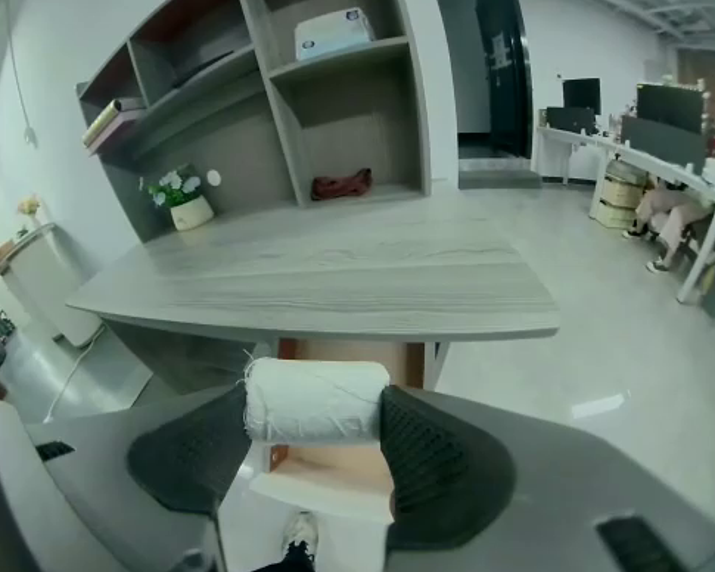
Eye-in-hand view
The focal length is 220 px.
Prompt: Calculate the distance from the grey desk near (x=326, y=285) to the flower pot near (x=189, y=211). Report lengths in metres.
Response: ~0.546 metres

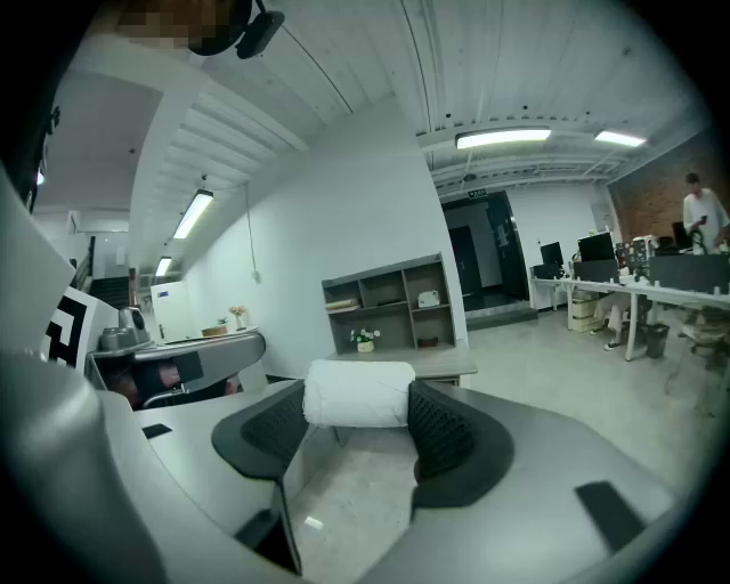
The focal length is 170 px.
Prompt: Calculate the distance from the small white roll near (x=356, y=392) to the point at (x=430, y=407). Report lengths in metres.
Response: ~0.040 metres

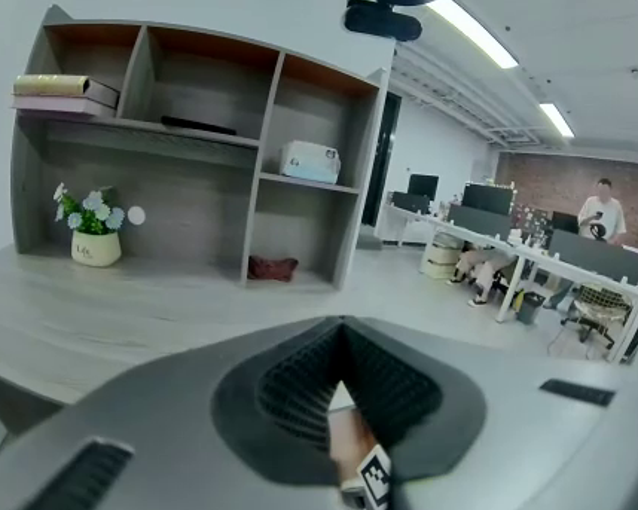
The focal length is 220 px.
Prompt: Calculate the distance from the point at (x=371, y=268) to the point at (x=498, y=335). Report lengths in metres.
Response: ~1.510 metres

